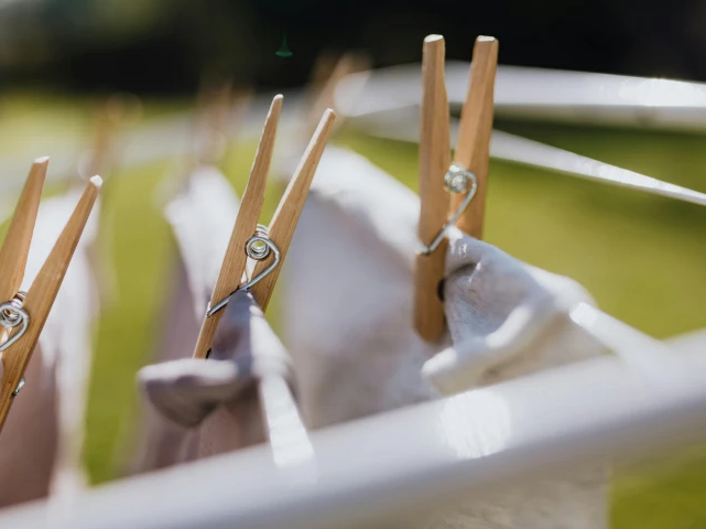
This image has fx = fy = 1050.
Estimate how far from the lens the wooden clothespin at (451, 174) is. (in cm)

25 cm

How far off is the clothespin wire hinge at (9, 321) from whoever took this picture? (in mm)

227 mm

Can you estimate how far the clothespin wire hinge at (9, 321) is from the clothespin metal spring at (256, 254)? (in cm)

6 cm

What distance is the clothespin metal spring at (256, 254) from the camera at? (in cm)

23 cm

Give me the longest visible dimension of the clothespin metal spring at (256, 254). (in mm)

23 mm

